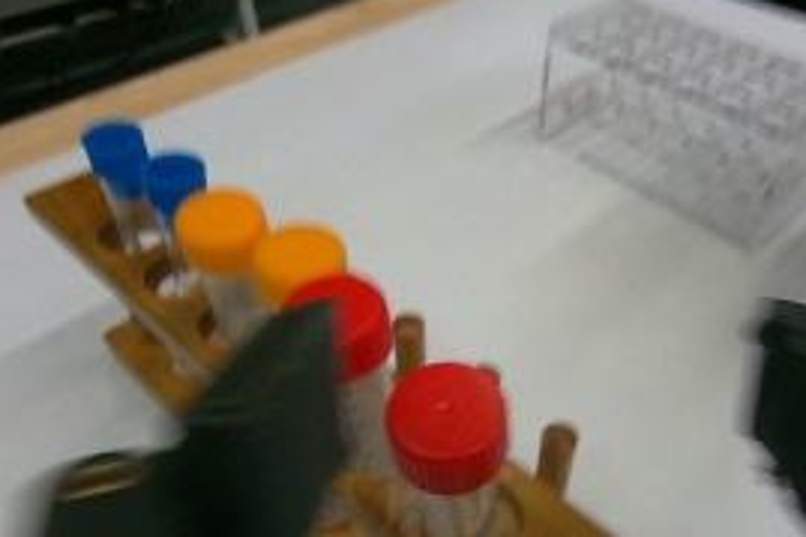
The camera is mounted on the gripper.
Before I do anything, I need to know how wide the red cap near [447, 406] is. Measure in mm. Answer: 19
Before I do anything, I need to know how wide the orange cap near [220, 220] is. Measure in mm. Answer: 20
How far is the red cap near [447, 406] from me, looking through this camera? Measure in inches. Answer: 4.3
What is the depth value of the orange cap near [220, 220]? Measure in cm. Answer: 15.6
